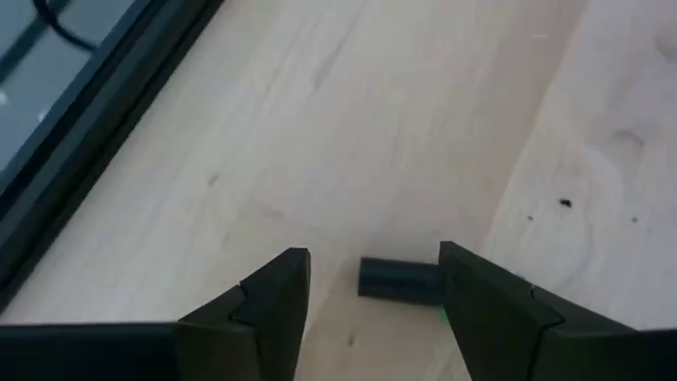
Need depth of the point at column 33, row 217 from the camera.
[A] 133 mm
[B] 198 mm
A
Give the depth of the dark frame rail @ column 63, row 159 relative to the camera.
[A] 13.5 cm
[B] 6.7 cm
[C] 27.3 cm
A
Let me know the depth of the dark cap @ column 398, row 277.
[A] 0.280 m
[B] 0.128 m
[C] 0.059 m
B
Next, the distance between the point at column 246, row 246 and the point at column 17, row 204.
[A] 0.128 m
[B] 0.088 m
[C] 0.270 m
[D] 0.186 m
B
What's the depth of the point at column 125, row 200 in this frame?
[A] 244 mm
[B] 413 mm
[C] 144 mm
C
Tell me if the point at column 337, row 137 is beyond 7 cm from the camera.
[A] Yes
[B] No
A
